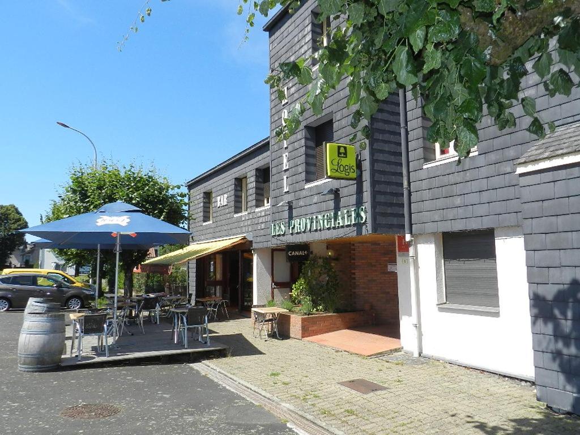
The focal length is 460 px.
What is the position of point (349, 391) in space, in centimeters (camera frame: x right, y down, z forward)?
(91, 263, 691)

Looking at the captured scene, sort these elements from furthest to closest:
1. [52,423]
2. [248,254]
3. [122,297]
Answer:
[248,254] → [122,297] → [52,423]

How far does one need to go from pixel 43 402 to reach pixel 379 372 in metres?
5.21

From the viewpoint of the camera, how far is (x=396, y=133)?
9953 millimetres

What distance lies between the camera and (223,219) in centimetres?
1809

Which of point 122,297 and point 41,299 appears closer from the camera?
point 41,299

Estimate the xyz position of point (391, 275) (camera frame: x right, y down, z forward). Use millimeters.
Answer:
(2785, 1590, 12484)

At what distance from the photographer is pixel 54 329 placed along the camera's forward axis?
7957mm

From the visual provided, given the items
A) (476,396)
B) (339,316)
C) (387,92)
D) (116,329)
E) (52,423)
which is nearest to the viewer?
(387,92)

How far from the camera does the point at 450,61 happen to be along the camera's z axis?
10.1 feet

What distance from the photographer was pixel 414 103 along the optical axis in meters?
9.41

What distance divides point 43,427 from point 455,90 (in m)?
5.55

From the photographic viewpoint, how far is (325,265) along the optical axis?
1218cm

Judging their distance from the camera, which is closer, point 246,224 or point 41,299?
point 41,299

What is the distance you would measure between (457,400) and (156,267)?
48.3 ft

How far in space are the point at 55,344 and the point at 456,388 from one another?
671 centimetres

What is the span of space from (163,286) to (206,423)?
22.3 metres

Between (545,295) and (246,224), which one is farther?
(246,224)

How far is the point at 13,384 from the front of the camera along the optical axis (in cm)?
708

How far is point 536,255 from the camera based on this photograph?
610 centimetres

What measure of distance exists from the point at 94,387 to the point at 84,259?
40.7 ft

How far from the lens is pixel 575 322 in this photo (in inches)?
219

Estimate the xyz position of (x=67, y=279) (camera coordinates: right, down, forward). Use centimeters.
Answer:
(-1127, 314, 2309)
